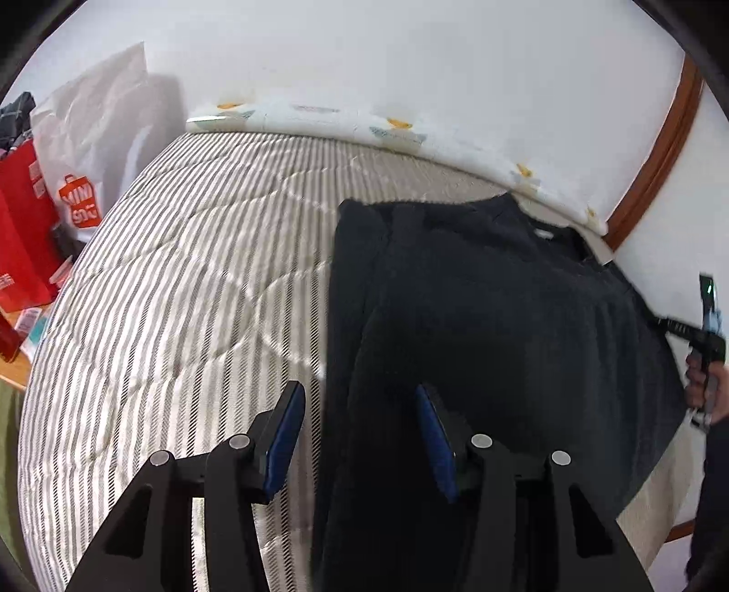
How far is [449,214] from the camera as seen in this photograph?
219 millimetres

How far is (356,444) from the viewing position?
0.114 m

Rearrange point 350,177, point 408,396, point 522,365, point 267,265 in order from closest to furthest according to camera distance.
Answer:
point 408,396, point 522,365, point 267,265, point 350,177

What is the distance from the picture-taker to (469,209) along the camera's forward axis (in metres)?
0.229

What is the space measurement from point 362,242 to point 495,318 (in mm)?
101

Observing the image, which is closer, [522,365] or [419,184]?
[522,365]

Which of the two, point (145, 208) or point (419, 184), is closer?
point (145, 208)

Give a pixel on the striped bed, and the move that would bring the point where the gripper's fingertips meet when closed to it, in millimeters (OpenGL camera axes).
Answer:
[192,283], offset (-107, 55, -25)

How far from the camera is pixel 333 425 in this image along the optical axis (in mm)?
121

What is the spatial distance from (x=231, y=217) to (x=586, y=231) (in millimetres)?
664

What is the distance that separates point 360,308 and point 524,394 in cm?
11.2

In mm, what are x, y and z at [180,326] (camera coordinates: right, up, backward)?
(-103, -7, -138)

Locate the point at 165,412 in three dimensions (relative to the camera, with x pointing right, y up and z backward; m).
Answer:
(-0.097, -0.049, -0.109)

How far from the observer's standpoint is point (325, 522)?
0.315 ft

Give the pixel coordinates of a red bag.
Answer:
(23,227)

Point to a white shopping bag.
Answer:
(90, 150)

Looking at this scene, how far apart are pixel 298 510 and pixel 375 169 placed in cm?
33.1

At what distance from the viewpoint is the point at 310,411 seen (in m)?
0.131

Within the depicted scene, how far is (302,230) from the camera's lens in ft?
0.674

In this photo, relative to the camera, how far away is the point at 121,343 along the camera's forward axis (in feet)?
0.393
